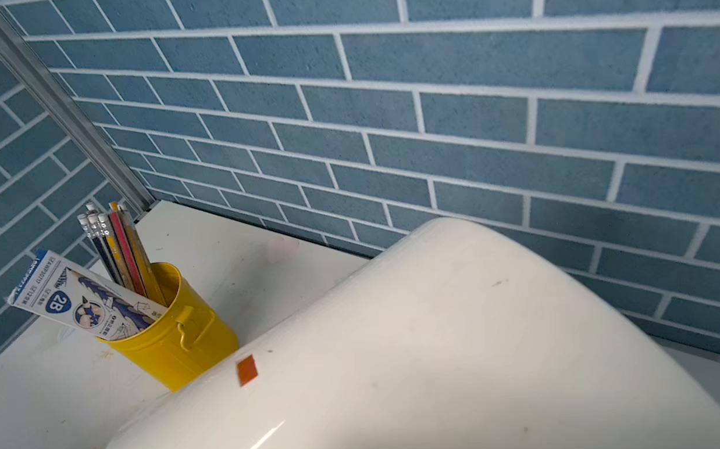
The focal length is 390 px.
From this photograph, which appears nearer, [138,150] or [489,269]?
[489,269]

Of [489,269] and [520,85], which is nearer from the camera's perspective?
[489,269]

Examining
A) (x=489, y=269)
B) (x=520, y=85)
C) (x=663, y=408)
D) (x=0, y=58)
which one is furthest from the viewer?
(x=0, y=58)

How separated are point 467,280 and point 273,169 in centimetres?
40.8

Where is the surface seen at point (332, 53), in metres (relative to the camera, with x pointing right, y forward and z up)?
(-0.021, 0.349, 0.128)

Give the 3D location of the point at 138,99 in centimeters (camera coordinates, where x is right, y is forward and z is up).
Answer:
(-29.2, 57.0, 14.9)

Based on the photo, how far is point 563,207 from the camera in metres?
0.33

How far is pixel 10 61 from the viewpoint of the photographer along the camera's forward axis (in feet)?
2.01

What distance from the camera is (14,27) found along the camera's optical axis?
0.61 m

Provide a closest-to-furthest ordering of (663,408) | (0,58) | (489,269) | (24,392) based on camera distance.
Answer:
1. (663,408)
2. (489,269)
3. (24,392)
4. (0,58)

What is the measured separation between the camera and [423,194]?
0.40m

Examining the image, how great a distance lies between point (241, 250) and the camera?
597 millimetres

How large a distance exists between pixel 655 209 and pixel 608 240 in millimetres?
46

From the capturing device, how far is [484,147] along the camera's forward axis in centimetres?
33.0

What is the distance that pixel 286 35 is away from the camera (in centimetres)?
36.3

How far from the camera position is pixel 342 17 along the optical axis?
32.3cm

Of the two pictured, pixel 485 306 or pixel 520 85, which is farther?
pixel 520 85

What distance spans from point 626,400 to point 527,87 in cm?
22.7

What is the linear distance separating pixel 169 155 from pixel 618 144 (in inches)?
23.35

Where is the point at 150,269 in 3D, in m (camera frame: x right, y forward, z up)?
(-0.215, 0.418, -0.047)

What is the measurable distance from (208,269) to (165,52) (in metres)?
0.26

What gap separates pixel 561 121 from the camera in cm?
28.2

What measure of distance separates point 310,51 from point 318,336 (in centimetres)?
28.1
